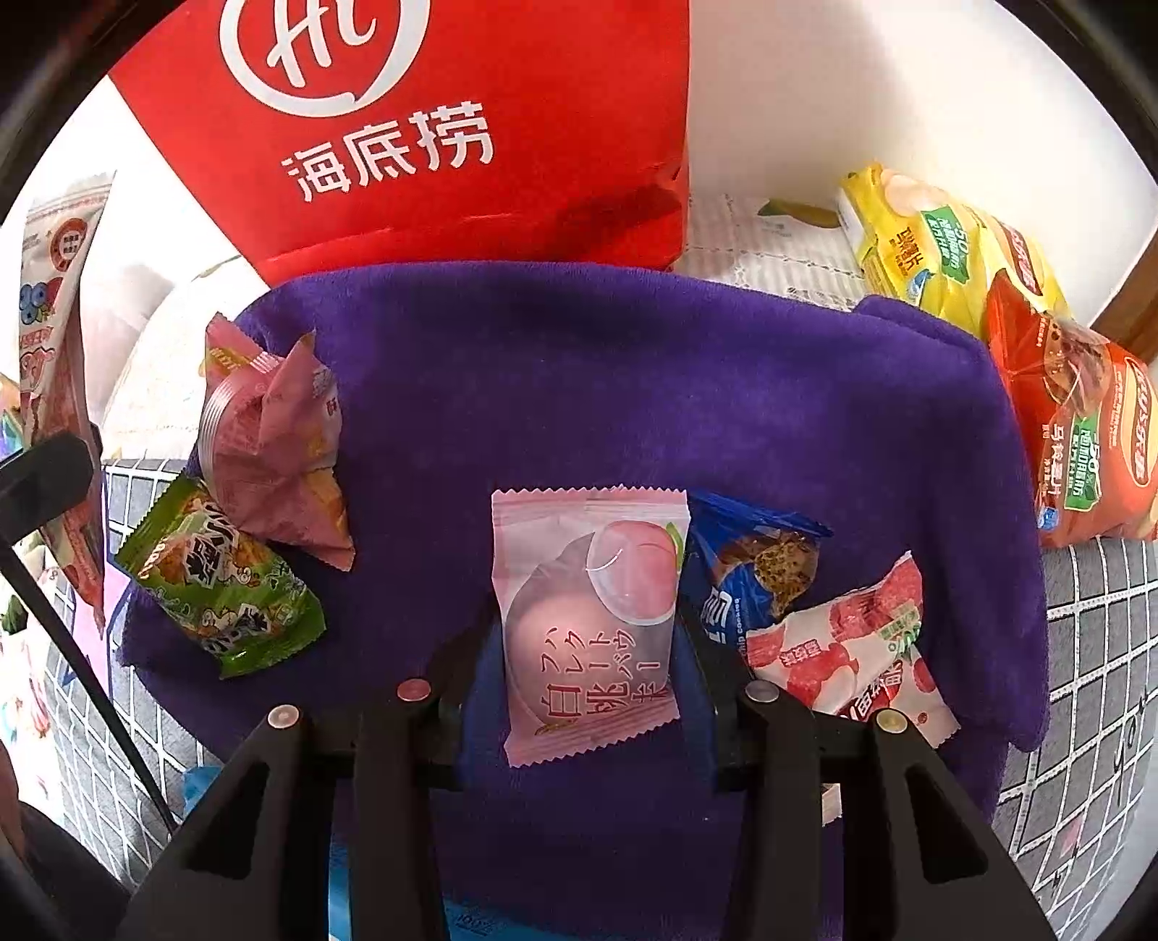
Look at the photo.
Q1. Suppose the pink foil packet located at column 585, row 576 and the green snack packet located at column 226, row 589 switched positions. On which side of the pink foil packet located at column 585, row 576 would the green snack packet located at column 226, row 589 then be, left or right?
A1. right

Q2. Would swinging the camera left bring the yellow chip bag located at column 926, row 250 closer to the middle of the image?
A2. no

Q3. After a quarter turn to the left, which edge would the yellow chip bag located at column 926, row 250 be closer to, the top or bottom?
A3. top

